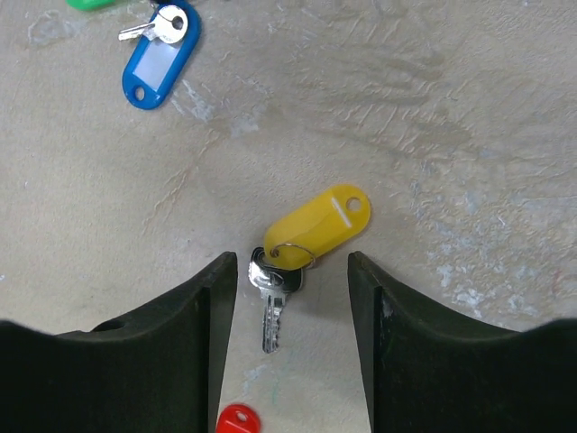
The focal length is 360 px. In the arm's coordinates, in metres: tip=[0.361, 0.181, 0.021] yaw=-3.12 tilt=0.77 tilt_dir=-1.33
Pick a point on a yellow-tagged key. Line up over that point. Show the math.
Yellow-tagged key: pixel (337, 216)
Spot straight below the gripper: (293, 257)
Gap right in the picture: about 0.019 m
Gap up in the picture: about 0.018 m
Picture right, in the arm's axes = (cos(yaw), sin(yaw)) = (cos(-3.12), sin(-3.12)) = (-1.000, -0.022)
Picture up, in the arm's axes = (-sin(yaw), cos(yaw)) = (0.022, -1.000)
Move = gap right * picture right + gap up * picture up = 0.019 * (-1.000, -0.022) + 0.018 * (0.022, -1.000) = (-0.019, -0.018) m
Goal = tip + move = (0.361, 0.181) + (-0.019, -0.018) = (0.342, 0.163) m
Length of the move = sqrt((-0.019)^2 + (-0.018)^2) = 0.026 m
Lined up to begin with (within 0.02 m)? 0.026 >= 0.02, so no
